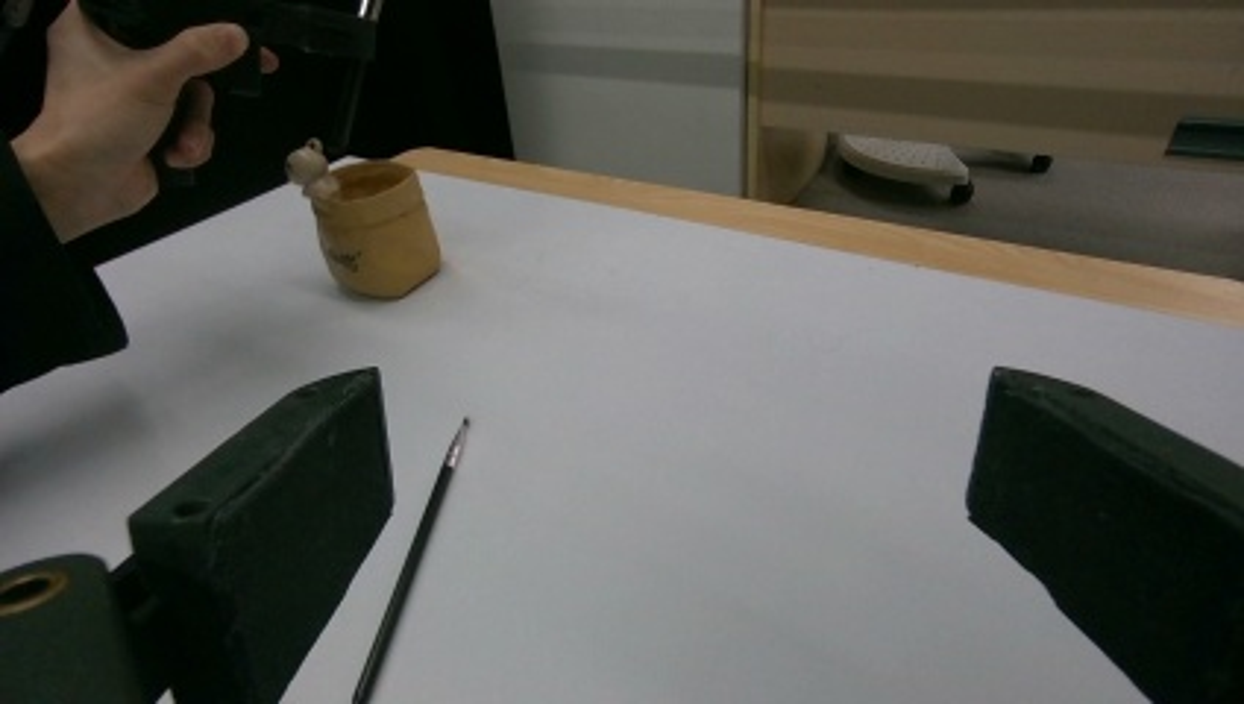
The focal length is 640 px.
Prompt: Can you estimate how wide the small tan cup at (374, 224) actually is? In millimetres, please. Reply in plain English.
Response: Maybe 75 mm.

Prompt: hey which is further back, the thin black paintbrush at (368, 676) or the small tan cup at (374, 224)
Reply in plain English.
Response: The small tan cup is deeper.

